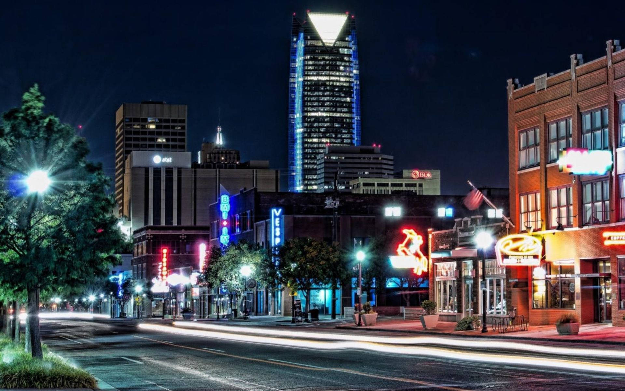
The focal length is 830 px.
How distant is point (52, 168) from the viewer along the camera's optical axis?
2273 centimetres

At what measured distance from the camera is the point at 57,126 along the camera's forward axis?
22906mm

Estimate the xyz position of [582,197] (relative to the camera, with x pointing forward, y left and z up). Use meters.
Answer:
(43.16, -14.01, -0.09)

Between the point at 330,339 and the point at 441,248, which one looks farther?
the point at 441,248

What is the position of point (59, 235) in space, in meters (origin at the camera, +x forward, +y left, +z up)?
(21.91, 6.67, -1.04)

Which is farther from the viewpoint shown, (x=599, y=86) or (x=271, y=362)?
(x=599, y=86)

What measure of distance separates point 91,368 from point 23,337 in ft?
61.7

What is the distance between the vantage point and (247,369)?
2356cm

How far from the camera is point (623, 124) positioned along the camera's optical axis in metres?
40.8

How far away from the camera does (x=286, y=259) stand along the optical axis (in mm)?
67188

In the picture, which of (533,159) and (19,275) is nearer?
(19,275)

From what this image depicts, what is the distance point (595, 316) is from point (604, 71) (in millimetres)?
12523

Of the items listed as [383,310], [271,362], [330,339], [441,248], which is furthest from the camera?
[383,310]

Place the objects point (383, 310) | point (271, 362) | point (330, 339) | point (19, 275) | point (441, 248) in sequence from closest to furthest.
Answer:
1. point (19, 275)
2. point (271, 362)
3. point (330, 339)
4. point (441, 248)
5. point (383, 310)

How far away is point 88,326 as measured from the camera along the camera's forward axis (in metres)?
69.9

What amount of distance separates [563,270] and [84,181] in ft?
96.9

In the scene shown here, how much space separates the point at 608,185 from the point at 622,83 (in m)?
5.05

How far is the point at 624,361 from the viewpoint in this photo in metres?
23.7

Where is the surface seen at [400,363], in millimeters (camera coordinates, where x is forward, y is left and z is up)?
(24328, -2573, -4912)

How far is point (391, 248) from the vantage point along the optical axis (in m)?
79.7

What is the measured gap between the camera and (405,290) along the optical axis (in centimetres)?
7956

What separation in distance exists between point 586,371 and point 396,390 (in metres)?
5.77

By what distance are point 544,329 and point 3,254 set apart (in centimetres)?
2849
